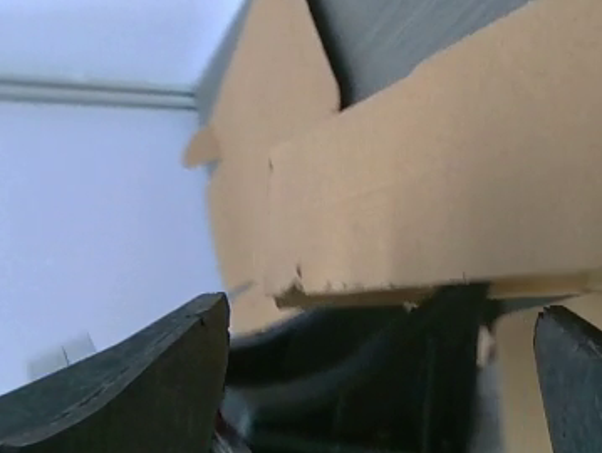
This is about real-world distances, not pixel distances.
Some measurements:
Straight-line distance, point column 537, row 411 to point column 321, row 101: 35 centimetres.
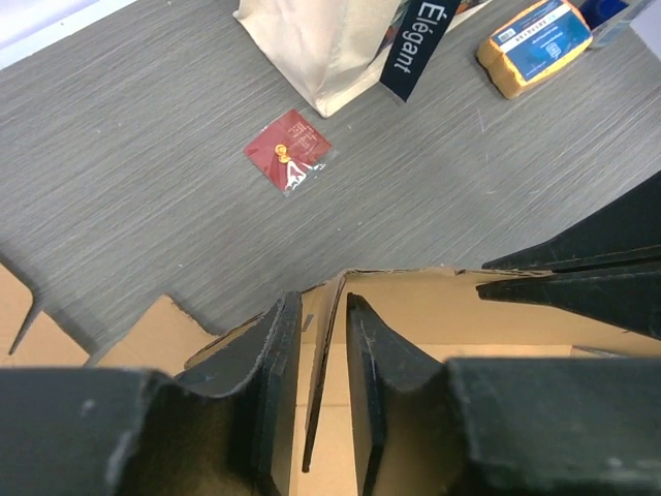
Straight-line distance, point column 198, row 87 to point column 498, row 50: 31 centimetres.
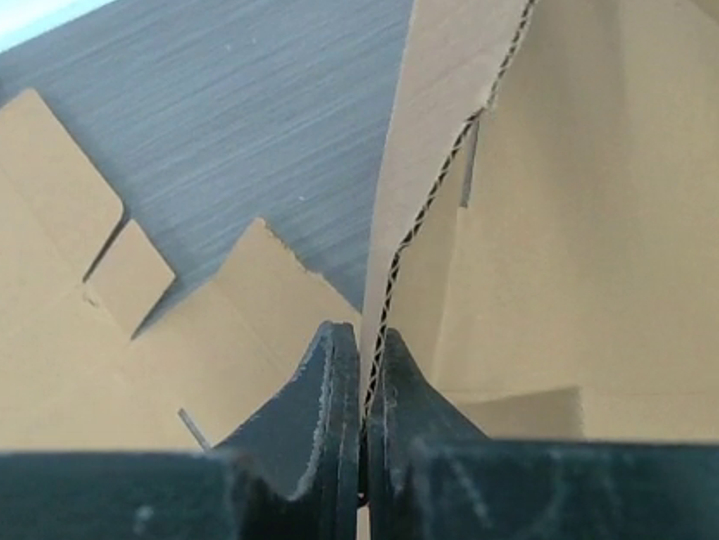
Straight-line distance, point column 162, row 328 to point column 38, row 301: 9 centimetres.
